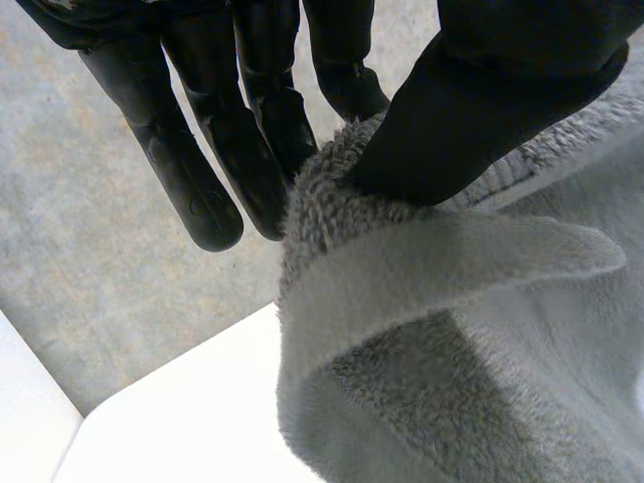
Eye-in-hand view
- Find the depth of pixel x=205, y=253.
- Depth: 73.0 cm.
- Which sits in front relative to the camera, pixel x=94, y=263 or pixel x=249, y=397?
- The nearer one is pixel x=249, y=397.
- what depth is pixel x=202, y=324 at
- Close to 74.3 cm.
- Give me the range from the camera to pixel x=151, y=281.
- 70.6 cm, roughly.
- Along the viewing direction, how far away is pixel x=30, y=285?
- Looks like 64.9 cm.
- how far away is pixel x=245, y=250 from the camera in this shot
- The depth is 75.2 cm.
